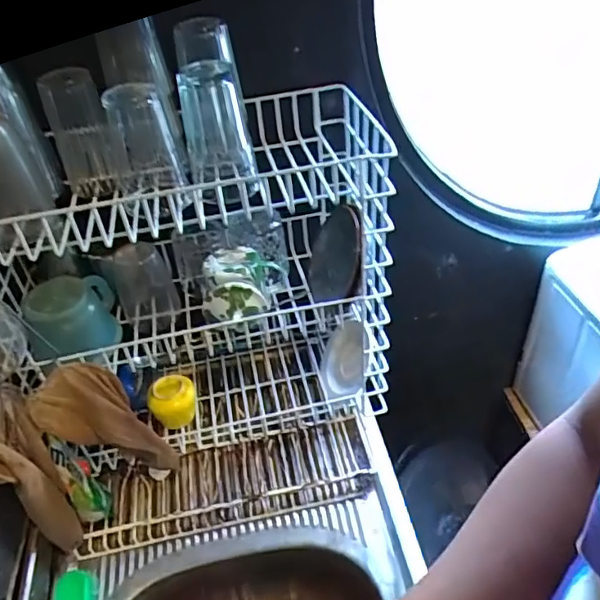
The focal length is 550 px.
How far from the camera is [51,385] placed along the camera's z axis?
2.162ft

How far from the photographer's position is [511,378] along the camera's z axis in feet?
4.073

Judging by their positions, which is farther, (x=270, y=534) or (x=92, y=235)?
(x=270, y=534)

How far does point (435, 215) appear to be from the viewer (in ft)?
2.929

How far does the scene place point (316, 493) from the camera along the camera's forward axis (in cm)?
77.3

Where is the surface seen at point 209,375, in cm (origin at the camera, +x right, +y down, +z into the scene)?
(-14.6, 12.2, 88.7)

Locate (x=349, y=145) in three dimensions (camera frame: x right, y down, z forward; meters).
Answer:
(0.066, -0.207, 0.735)

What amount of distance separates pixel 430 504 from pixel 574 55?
3.410ft

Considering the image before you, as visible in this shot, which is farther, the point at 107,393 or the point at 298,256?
the point at 298,256

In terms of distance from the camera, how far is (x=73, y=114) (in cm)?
62.8

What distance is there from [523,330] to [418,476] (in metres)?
0.388

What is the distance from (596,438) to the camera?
38.7cm

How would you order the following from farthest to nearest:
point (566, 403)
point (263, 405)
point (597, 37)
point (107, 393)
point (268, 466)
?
1. point (597, 37)
2. point (566, 403)
3. point (263, 405)
4. point (268, 466)
5. point (107, 393)

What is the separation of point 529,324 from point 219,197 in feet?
2.680

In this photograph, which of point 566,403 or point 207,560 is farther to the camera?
point 566,403

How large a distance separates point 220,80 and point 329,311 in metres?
0.308

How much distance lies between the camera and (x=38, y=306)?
2.211 ft

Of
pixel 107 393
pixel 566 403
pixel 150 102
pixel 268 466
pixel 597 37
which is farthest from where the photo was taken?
pixel 597 37

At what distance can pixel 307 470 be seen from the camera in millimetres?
788

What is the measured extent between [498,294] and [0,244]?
86.9 centimetres

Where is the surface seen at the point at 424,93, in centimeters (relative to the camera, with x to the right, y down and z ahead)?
(21.5, -35.6, 94.6)

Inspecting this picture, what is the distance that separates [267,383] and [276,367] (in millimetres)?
37

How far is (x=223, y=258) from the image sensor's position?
73.5 centimetres
